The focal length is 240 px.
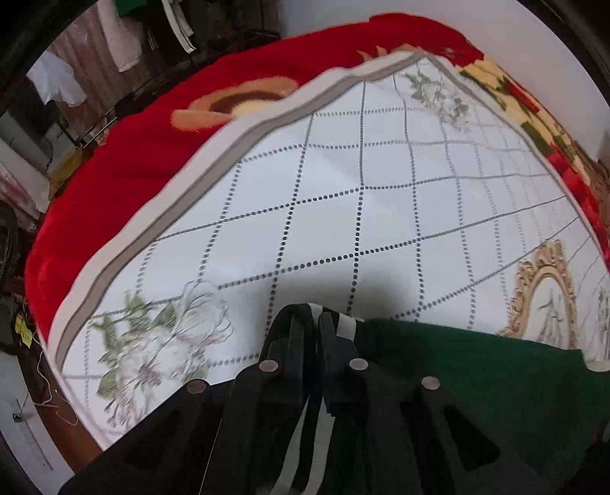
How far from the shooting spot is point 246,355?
0.160m

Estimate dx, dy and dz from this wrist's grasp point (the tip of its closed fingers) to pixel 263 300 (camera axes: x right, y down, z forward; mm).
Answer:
(-31, -1, 41)

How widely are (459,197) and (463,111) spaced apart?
224mm

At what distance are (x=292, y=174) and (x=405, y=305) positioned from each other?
152 millimetres

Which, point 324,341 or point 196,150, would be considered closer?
point 324,341

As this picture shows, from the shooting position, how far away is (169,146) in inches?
7.83

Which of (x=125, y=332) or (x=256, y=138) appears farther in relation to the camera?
(x=256, y=138)

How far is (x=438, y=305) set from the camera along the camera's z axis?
0.569 feet

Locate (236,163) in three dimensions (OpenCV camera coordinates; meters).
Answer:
(-0.065, -0.089, 0.204)

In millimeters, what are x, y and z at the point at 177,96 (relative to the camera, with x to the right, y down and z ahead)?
(-173, -217, 228)

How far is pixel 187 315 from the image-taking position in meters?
0.161

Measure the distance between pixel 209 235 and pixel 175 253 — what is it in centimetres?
3.4

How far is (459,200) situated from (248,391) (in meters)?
0.262

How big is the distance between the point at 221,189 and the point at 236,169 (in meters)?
0.025

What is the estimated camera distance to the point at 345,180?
209 mm

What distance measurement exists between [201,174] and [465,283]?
0.267 m

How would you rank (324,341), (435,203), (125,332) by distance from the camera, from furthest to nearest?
1. (435,203)
2. (125,332)
3. (324,341)

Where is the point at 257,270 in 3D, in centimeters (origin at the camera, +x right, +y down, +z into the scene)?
(-3.7, 1.1, 18.0)

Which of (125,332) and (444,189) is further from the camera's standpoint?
(444,189)

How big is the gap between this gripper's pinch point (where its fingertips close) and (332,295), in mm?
50

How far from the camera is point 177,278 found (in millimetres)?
170

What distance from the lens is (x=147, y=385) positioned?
0.145m

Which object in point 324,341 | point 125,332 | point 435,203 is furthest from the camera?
point 435,203

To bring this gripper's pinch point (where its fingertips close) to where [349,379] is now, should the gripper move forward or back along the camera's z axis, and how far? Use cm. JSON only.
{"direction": "back", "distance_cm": 5.7}

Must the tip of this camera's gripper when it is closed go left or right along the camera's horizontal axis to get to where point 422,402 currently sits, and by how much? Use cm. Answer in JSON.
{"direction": "right", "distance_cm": 3.9}

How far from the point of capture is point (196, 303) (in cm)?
16.5

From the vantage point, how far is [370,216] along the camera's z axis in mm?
199
